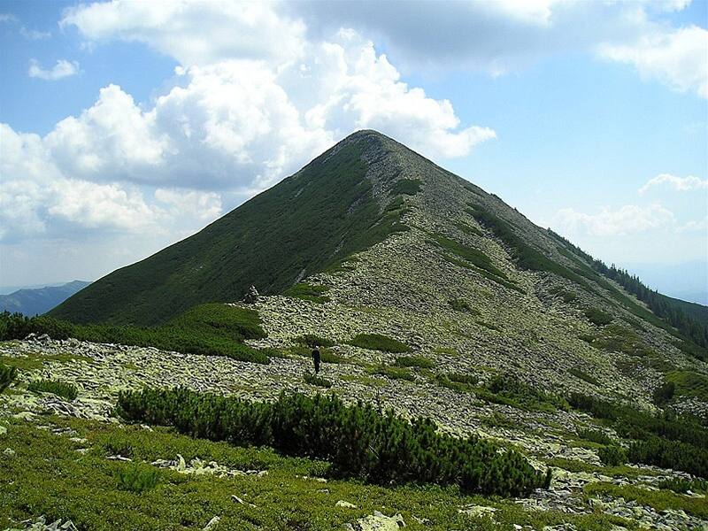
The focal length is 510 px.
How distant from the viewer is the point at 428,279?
2628 inches

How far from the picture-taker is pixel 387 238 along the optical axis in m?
76.9

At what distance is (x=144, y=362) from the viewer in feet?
87.5

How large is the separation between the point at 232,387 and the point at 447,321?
33.7 m

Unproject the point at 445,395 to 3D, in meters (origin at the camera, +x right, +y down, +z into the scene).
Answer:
(5.64, 7.99, 31.59)

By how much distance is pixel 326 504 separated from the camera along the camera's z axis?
12367mm

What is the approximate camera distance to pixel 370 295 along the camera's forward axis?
56062 millimetres

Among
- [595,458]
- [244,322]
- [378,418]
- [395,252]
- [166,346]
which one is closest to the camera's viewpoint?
[378,418]

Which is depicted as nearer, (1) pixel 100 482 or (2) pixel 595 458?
(1) pixel 100 482

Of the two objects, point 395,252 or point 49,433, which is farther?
point 395,252

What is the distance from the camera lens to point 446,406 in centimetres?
2891

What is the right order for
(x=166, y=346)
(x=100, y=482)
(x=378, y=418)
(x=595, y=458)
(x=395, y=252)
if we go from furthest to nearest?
(x=395, y=252)
(x=166, y=346)
(x=595, y=458)
(x=378, y=418)
(x=100, y=482)

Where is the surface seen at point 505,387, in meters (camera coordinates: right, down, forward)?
(10.83, 8.69, 36.59)

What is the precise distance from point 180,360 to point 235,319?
13.0m

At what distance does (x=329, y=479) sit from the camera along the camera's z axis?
49.4 ft

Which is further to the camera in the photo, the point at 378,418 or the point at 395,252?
the point at 395,252

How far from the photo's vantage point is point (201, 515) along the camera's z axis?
10.6 m

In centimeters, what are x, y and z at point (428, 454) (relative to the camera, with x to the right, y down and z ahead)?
(232, 587, 1592)

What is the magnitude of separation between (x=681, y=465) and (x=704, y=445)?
10.1m

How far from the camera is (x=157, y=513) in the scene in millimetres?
10414

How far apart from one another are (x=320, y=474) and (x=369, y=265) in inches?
1966

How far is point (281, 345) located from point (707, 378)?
43519mm

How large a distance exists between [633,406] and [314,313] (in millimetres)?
27669
